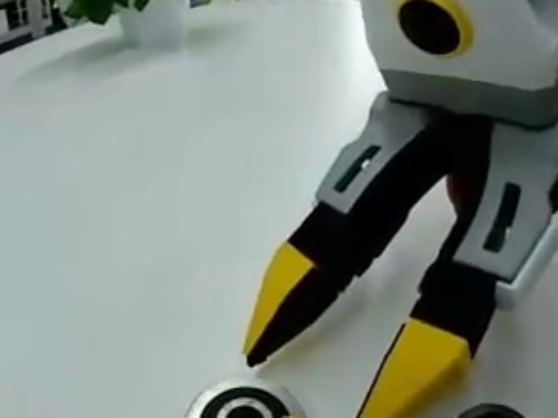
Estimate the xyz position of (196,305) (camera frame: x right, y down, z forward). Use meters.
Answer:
(-0.040, 0.047, 0.186)

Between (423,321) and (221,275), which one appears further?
(221,275)

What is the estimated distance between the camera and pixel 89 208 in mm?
251

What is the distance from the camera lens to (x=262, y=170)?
0.962 feet

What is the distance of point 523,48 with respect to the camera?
102mm

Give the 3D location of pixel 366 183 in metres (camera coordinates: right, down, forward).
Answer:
(0.034, -0.010, 0.155)

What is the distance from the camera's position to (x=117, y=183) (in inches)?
10.91

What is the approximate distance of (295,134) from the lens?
0.345 meters

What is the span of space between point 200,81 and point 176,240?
0.308 meters

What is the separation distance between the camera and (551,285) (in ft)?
0.658

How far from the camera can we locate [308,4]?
1.248m

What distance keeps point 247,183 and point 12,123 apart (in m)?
0.338

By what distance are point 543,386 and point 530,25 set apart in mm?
155

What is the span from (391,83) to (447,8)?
5.4 centimetres

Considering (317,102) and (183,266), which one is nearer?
(183,266)

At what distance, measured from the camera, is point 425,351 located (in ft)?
0.346

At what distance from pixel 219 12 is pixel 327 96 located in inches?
32.92

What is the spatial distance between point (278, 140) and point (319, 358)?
0.694 ft

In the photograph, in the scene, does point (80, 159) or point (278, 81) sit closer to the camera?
point (80, 159)

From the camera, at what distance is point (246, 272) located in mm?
205

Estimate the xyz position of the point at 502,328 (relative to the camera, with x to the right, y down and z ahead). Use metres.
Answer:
(0.116, 0.059, 0.176)

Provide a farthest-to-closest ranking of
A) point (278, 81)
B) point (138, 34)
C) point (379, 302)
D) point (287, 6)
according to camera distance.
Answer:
1. point (287, 6)
2. point (138, 34)
3. point (278, 81)
4. point (379, 302)

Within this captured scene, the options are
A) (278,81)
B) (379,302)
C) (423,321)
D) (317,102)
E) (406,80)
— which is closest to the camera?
(423,321)
